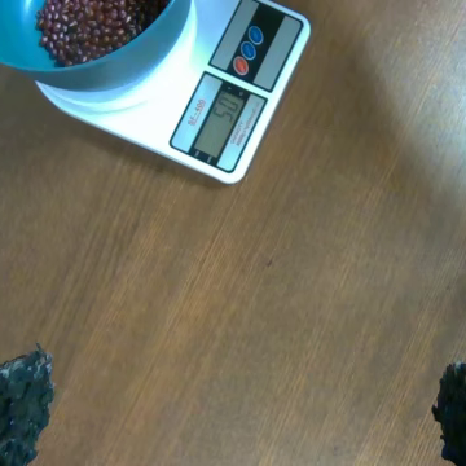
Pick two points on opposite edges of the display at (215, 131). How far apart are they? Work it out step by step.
Actual span ≈ 5.2 cm
Edges: (205, 152), (234, 94)
Span in pixels = √((234 − 205)² + (152 − 94)²) = 65 px
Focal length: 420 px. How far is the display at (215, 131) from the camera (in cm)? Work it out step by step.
Distance = focal length × actual span ÷ span in pixels = 420 × 5.2 ÷ 65 = 33.6 cm
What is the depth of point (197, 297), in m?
0.33
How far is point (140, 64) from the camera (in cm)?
28.8
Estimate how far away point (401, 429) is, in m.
0.30
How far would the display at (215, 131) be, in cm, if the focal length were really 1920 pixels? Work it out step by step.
Distance = focal length × actual span ÷ span in pixels = 1920 × 5.2 ÷ 65 = 153.6 cm
